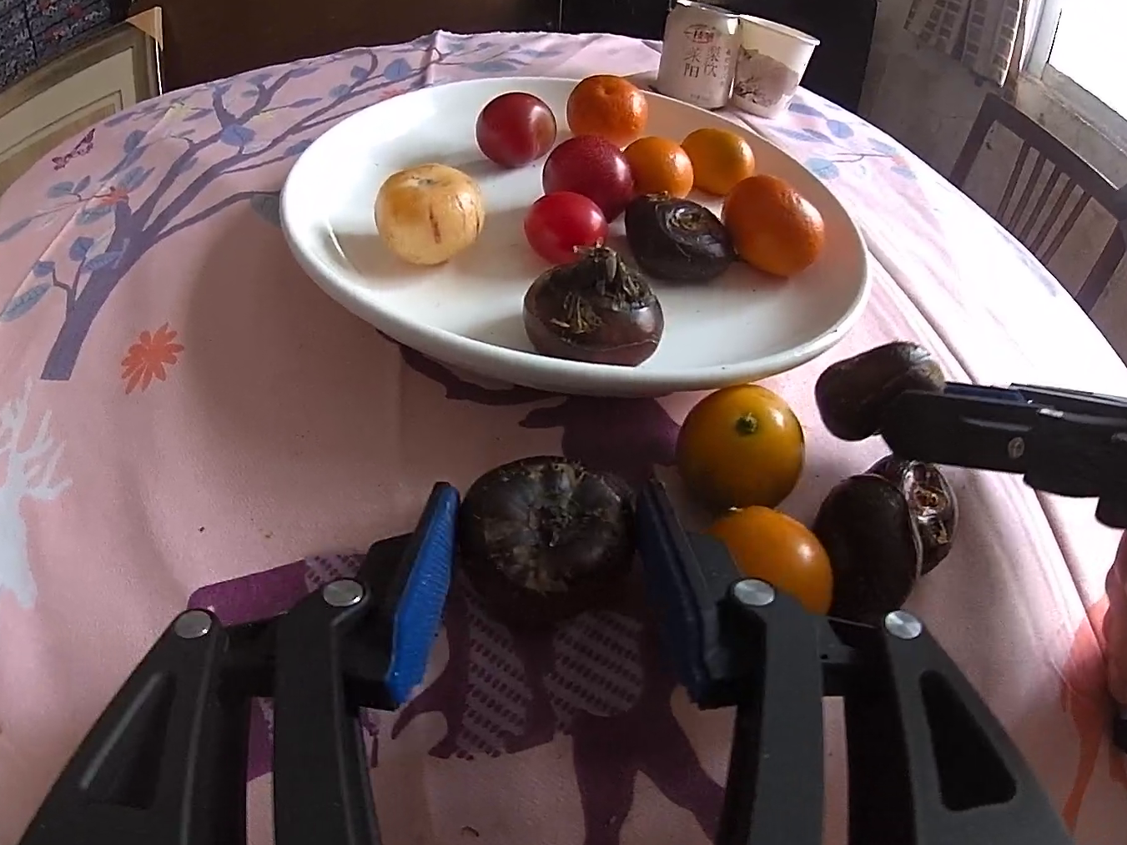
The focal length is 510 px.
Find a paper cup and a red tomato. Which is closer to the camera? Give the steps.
Paper cup: pixel (772, 52), depth ≈ 33.4 cm
Red tomato: pixel (564, 222), depth ≈ 18.1 cm
Compare the depths: 18.1 < 33.4
Closer to the camera: red tomato
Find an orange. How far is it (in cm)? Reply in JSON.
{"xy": [777, 233], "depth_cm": 18.3}
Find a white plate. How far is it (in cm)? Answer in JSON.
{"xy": [741, 328], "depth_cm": 18.2}
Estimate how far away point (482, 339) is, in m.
0.17
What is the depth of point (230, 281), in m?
0.19
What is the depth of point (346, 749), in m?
0.05
